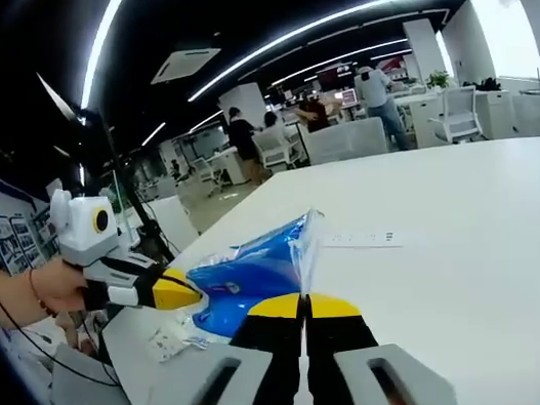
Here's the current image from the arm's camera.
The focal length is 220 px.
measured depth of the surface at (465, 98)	1.30 metres.
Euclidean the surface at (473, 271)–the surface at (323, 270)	0.30 metres.
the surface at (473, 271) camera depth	0.22 metres.
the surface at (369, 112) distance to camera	2.33 metres.
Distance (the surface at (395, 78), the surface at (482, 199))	5.60 metres.
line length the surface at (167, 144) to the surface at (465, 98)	6.42 metres.
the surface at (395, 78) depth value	4.16 metres.
